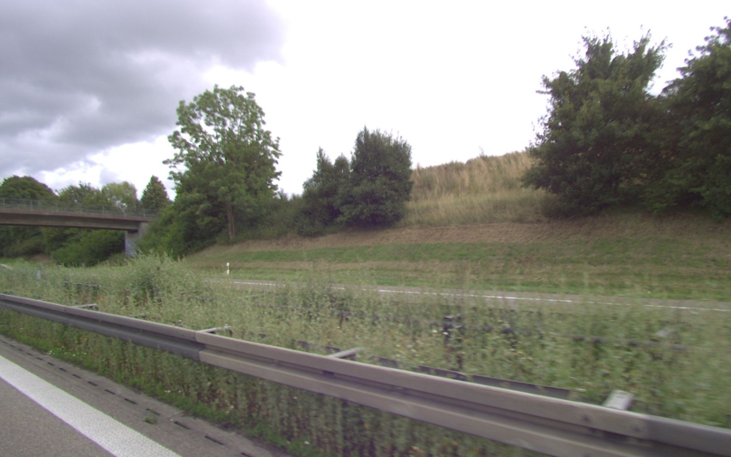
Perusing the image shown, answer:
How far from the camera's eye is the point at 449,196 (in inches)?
1249

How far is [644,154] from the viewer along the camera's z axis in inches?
733

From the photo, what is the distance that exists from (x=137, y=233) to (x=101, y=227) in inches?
178

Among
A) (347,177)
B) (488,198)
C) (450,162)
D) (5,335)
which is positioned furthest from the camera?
(450,162)

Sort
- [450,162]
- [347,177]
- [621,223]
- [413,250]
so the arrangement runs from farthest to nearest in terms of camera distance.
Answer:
[450,162] → [347,177] → [413,250] → [621,223]

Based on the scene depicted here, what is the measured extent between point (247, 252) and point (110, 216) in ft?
157

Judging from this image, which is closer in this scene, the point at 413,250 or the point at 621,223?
the point at 621,223

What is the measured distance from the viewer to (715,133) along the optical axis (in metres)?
16.0

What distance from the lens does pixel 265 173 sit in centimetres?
4049

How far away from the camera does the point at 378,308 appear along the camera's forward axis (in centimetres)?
597

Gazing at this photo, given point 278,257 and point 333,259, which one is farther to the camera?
point 278,257

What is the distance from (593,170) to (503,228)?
473 centimetres

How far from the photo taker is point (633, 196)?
1953 cm

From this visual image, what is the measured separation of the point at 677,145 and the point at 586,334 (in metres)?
17.6

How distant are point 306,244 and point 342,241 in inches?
141

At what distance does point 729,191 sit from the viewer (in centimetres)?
1620

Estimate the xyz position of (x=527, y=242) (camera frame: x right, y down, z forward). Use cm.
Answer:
(732, 63, 2158)

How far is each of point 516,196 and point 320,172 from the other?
45.4 ft

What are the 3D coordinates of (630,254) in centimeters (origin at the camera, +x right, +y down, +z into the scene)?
(996, 95, 1769)

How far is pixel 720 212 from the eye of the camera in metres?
17.0

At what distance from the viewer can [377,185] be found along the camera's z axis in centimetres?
2750

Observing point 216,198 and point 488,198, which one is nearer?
point 488,198

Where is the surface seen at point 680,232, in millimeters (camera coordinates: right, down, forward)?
(11795, 122, 17623)
